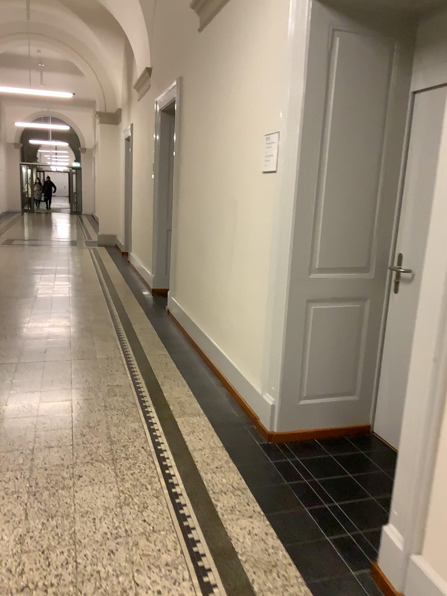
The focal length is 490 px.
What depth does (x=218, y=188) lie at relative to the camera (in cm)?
391

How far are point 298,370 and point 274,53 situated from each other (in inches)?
71.0

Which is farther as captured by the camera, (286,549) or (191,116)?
(191,116)

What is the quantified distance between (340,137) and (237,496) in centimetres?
185

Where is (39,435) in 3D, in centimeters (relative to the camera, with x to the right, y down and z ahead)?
(-103, 81, 278)

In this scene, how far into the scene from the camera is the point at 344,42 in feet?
8.12

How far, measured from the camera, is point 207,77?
425cm

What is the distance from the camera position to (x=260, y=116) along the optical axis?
3043 millimetres

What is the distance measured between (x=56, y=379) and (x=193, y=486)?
1643mm

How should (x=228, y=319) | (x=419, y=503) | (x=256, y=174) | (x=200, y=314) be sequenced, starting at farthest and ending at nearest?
(x=200, y=314) → (x=228, y=319) → (x=256, y=174) → (x=419, y=503)

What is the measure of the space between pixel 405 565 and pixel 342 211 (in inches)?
66.0

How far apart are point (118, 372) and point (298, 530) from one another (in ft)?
6.68

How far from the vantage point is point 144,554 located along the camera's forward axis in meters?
1.91

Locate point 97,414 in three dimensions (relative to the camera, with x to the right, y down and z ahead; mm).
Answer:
(-771, 760, 3051)

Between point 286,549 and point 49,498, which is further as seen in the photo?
point 49,498

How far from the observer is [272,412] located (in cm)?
285

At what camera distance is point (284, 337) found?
2717mm

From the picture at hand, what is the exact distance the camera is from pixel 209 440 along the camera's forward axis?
9.18 ft

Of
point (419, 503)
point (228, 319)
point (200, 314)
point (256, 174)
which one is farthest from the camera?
point (200, 314)

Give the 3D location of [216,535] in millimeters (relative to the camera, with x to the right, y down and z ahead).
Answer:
(-25, 1003, 2031)

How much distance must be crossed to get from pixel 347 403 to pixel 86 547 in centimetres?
166

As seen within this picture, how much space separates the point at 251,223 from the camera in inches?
127
